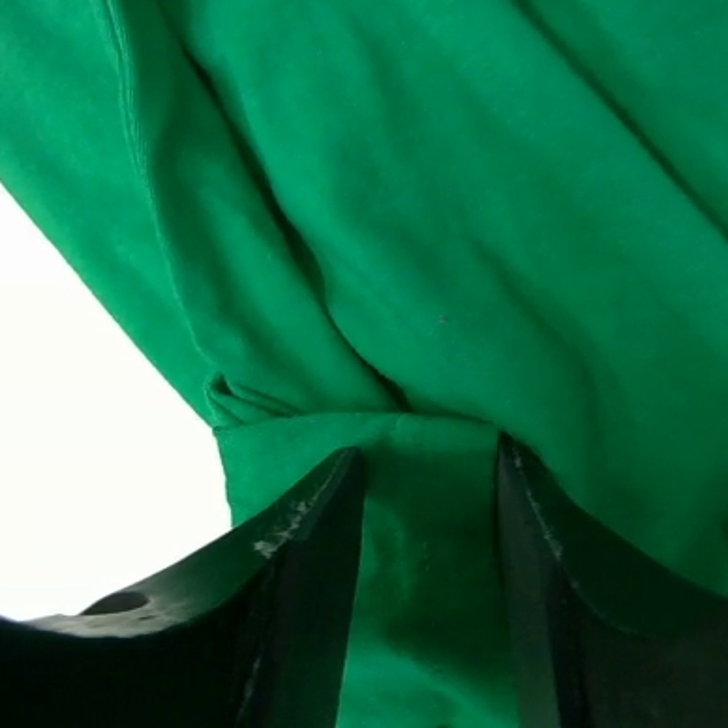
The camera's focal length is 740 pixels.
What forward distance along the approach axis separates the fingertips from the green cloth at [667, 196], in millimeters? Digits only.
21
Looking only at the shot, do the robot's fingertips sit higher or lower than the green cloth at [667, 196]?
lower
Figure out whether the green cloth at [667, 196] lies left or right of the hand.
right
